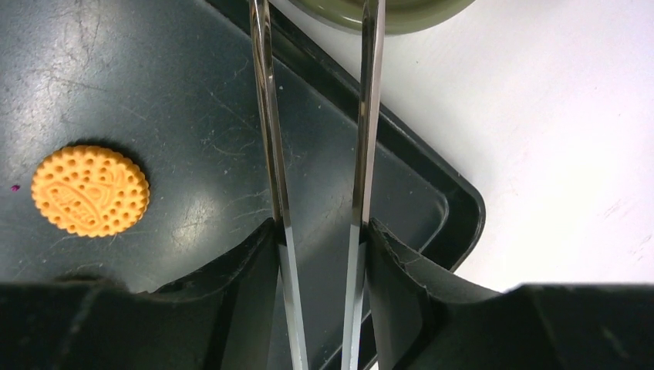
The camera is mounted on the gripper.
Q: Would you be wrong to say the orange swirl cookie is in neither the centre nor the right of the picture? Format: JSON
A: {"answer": "no"}
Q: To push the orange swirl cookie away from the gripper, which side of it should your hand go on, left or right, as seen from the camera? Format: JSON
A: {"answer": "right"}
